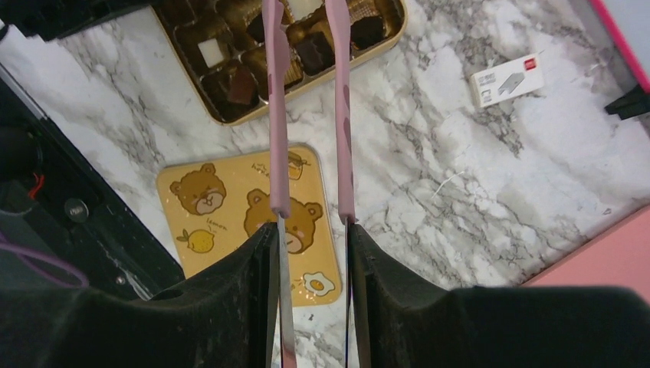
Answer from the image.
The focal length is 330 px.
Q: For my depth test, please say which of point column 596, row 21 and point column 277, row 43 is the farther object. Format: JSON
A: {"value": "point column 596, row 21"}
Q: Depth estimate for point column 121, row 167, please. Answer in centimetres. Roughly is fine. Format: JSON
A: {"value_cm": 37}
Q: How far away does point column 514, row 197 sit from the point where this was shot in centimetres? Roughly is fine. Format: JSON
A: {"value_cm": 33}
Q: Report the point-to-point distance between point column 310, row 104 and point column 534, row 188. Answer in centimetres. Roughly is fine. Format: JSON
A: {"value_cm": 23}
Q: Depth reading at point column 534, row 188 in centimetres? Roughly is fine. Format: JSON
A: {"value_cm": 32}
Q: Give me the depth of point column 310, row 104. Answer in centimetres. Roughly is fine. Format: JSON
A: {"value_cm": 33}
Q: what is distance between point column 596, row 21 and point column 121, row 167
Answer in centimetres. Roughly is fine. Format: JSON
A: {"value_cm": 48}
